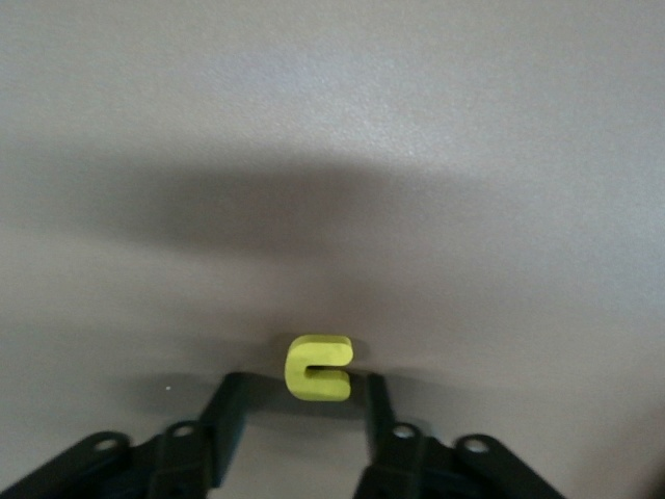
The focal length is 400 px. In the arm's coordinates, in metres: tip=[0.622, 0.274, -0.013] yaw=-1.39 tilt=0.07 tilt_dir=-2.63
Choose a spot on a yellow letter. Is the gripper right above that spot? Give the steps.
Yellow letter: pixel (322, 385)
Going straight down, the gripper lands at: (308, 397)
Gap right in the picture ≈ 0.007 m
Gap up in the picture ≈ 0.014 m
Picture right, in the arm's axes = (cos(yaw), sin(yaw)) = (cos(-1.39), sin(-1.39)) = (0.180, -0.984)
Picture up, in the arm's axes = (-sin(yaw), cos(yaw)) = (0.984, 0.180)
Move = gap right * picture right + gap up * picture up = 0.007 * (0.180, -0.984) + 0.014 * (0.984, 0.180) = (0.015, -0.004) m
Goal = tip + move = (0.622, 0.274) + (0.015, -0.004) = (0.637, 0.270) m
Distance to move = sqrt(0.015^2 + (-0.004)^2) = 0.016 m
Lined up (within 0.02 m)? 0.016 < 0.02, so yes
